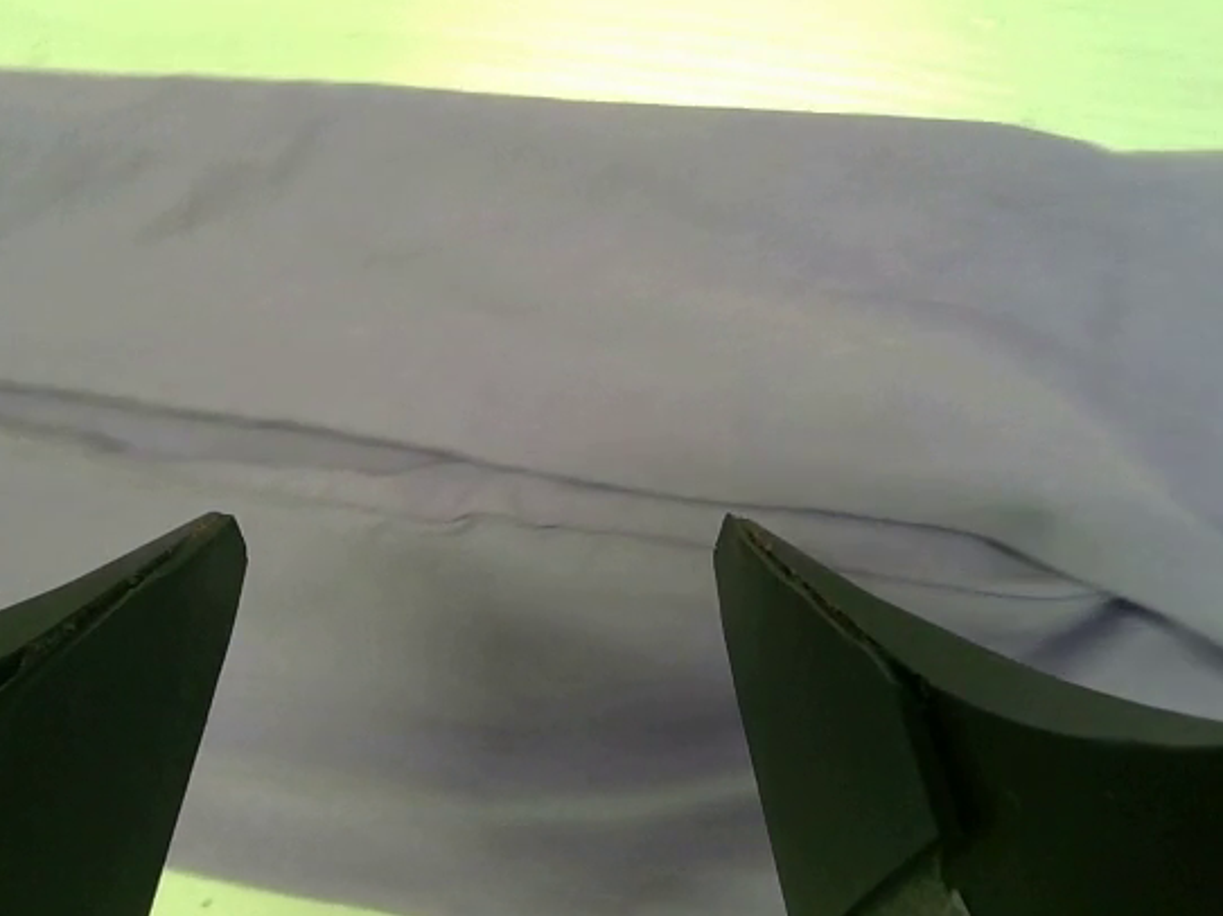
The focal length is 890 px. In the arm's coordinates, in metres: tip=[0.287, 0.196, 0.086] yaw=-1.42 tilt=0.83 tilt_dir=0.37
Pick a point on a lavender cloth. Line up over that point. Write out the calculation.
Lavender cloth: pixel (515, 384)
Where the gripper would land: (561, 484)
Gap right in the picture ≈ -0.012 m
Gap up in the picture ≈ 0.025 m
Picture right, in the arm's axes = (cos(yaw), sin(yaw)) = (cos(-1.42), sin(-1.42)) = (0.150, -0.989)
Picture up, in the arm's axes = (-sin(yaw), cos(yaw)) = (0.989, 0.150)
Move = gap right × picture right + gap up × picture up = -0.012 × (0.150, -0.989) + 0.025 × (0.989, 0.150) = (0.023, 0.016) m
Goal = tip + move = (0.287, 0.196) + (0.023, 0.016) = (0.310, 0.212) m
Length of the move = √(0.023² + 0.016²) = 0.028 m
Lined up before the move (within 0.02 m)? 0.028 ≥ 0.02, so no
